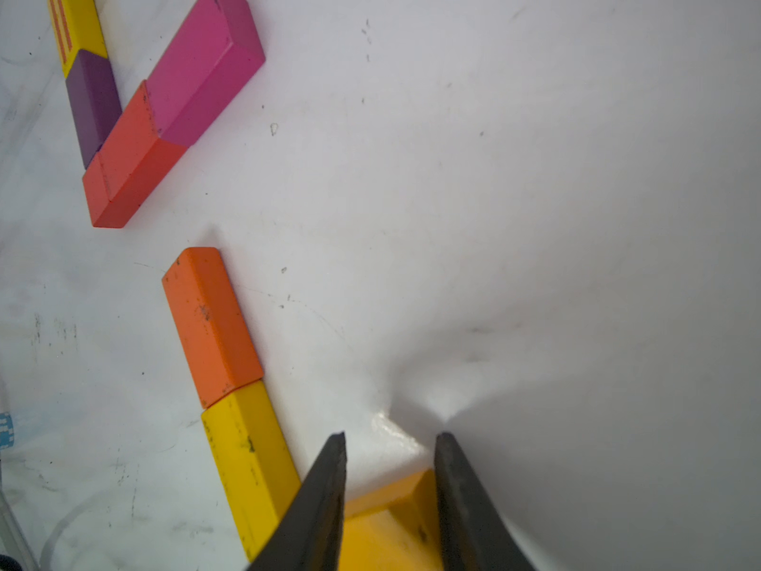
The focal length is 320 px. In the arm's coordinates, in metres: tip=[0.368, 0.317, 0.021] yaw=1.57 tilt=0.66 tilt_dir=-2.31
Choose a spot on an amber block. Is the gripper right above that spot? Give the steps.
Amber block: pixel (392, 514)
Spot straight below the gripper: (405, 440)
Offset right in the image: about 0.004 m
Offset up in the image: about -0.011 m
Image right, in the arm's axes = (cos(yaw), sin(yaw)) = (cos(1.57), sin(1.57)) = (0.001, 1.000)
Image up, in the arm's axes = (-sin(yaw), cos(yaw)) = (-1.000, 0.001)
Move = offset right * image right + offset up * image up = 0.004 * (0.001, 1.000) + (-0.011) * (-1.000, 0.001) = (0.011, 0.004) m
Goal = tip + move = (0.368, 0.317) + (0.011, 0.004) = (0.379, 0.321) m
Distance to move = sqrt(0.011^2 + 0.004^2) = 0.012 m
Lined up (within 0.02 m)? 0.012 < 0.02, so yes
